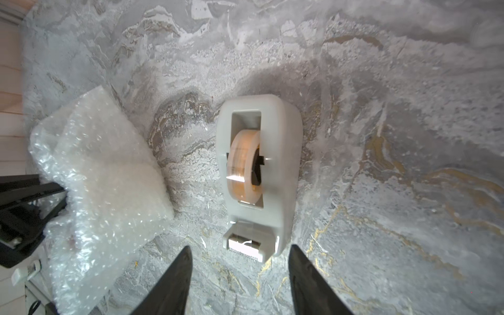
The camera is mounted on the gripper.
Prompt: If a hook dragged the bubble wrap at (109, 177) horizontally until it lined up with the picture's centre, would it move left or right?
[1] right [2] left
Response: 1

Prompt: With the least rotation, the arm should get the bubble wrap at (109, 177) off the edge of the image. Should the camera yaw right or left?
[1] left [2] right
Response: 2

